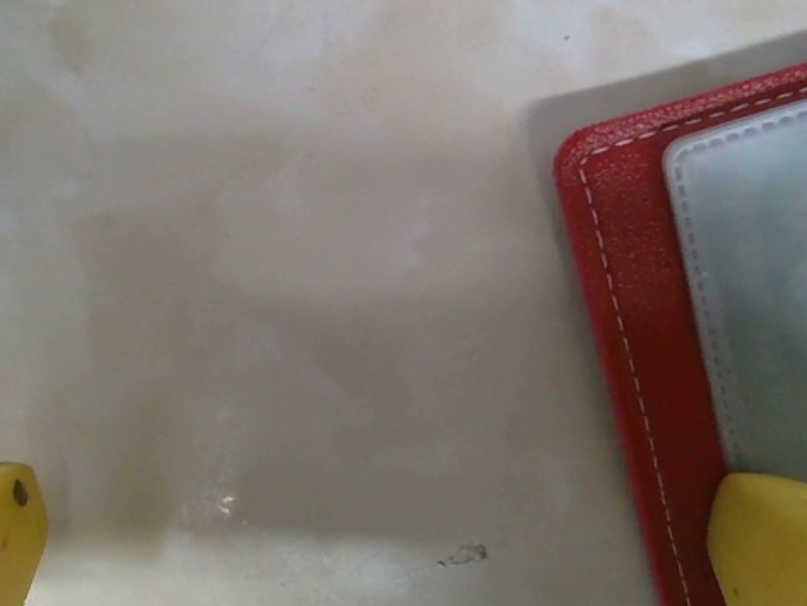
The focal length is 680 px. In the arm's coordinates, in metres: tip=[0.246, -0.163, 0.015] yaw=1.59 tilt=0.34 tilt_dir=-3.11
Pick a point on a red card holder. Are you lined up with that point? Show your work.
Red card holder: pixel (609, 170)
Where the gripper would land: (377, 485)
Error right in the picture ≈ 0.030 m
Error up in the picture ≈ 0.045 m
Picture right, in the arm's axes = (cos(yaw), sin(yaw)) = (cos(1.59), sin(1.59)) = (-0.019, 1.000)
Picture up, in the arm's axes = (-sin(yaw), cos(yaw)) = (-1.000, -0.019)
Move = error right × picture right + error up × picture up = 0.030 × (-0.019, 1.000) + 0.045 × (-1.000, -0.019) = (-0.046, 0.029) m
Target = tip + move = (0.246, -0.163) + (-0.046, 0.029) = (0.200, -0.134) m
Distance to move = √((-0.046)² + 0.029²) = 0.054 m
Lined up (within 0.02 m)? 0.054 ≥ 0.02, so no
